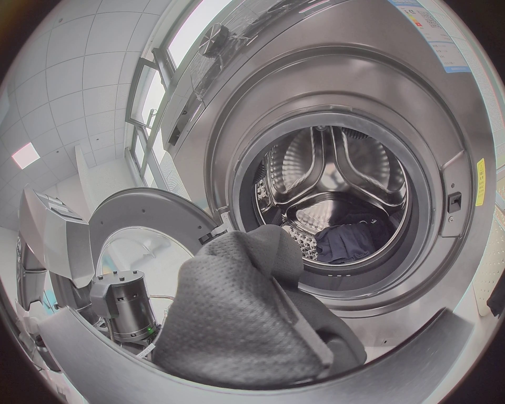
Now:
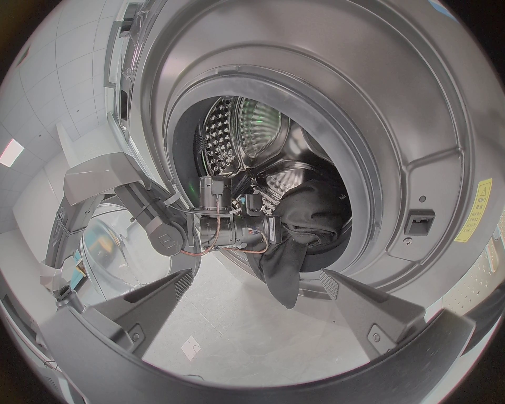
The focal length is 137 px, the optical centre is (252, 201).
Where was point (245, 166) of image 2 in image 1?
[275, 202]
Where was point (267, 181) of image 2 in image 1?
[297, 216]
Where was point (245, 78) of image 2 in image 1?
[354, 115]
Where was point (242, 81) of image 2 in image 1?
[351, 116]
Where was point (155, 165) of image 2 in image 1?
[202, 192]
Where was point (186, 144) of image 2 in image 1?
[252, 170]
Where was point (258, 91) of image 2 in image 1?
[363, 125]
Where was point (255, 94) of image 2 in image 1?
[361, 126]
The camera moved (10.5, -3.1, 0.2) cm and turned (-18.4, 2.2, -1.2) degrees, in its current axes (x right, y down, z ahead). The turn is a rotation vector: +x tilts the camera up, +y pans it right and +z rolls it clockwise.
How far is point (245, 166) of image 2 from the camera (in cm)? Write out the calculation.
Match in image 1: (275, 202)
Lens distortion: small
Corrected for the turn = (275, 202) rotated by (18.4, -2.2, 1.2) degrees = (271, 157)
Shift in x = 271 − 245 = 26 px
Pixels from centre = 271 − 252 = 19 px
Depth = (focal length × move right − pixels from centre × move ahead) ÷ shift = (137 × 10.5 − 19 × 0.2) ÷ 26 = (1438.5 − 3.8) ÷ 26 = 1434.7 ÷ 26 = 55.2 cm
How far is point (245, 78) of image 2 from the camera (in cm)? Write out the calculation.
Match in image 1: (354, 115)
Lens distortion: too large to triangulate
Depth by eye ≈ 7.2 cm
